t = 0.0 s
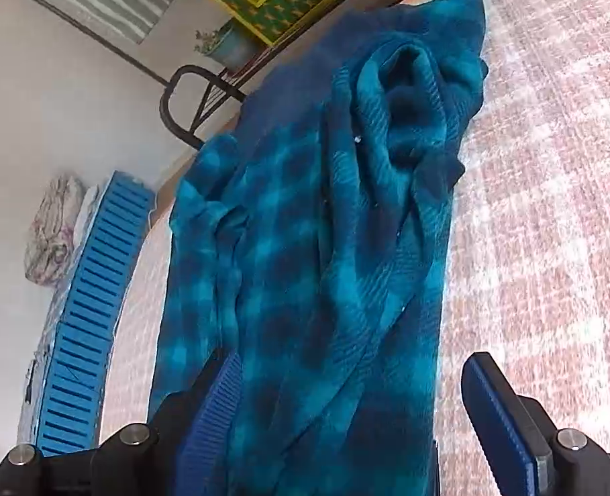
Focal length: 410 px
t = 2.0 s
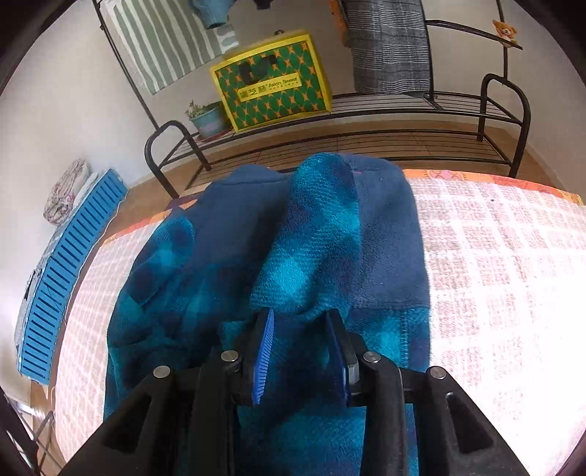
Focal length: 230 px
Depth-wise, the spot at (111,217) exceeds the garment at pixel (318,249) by one hundred twenty-two centimetres.
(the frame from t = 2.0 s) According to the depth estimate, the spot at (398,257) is thirteen centimetres from the camera.
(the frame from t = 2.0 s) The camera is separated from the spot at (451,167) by sixty-two centimetres.
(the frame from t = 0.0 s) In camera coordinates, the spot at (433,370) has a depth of nineteen centimetres.
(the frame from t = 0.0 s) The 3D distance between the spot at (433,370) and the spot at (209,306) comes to twenty-one centimetres.
